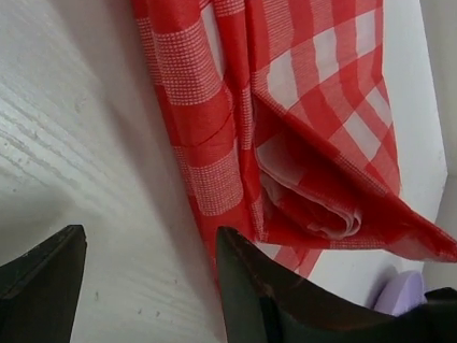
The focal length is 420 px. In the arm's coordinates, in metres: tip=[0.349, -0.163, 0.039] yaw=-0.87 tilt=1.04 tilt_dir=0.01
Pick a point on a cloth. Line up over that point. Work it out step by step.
Cloth: at (259, 17)
Going straight down, the gripper lands at: (97, 220)
Gap right in the image ≈ 0.063 m
Gap up in the image ≈ 0.084 m
Image right, in the arm's axes = (cos(yaw), sin(yaw)) = (cos(-0.87), sin(-0.87)) = (0.645, -0.764)
Image up, in the arm's axes = (-sin(yaw), cos(yaw)) = (0.764, 0.645)
Move = gap right × image right + gap up × image up = 0.063 × (0.645, -0.764) + 0.084 × (0.764, 0.645) = (0.105, 0.006) m
Goal = tip + move = (0.349, -0.163) + (0.105, 0.006) = (0.454, -0.157) m
Length of the move = √(0.105² + 0.006²) = 0.105 m
Lined up before moving (within 0.02 m)? 0.105 ≥ 0.02, so no
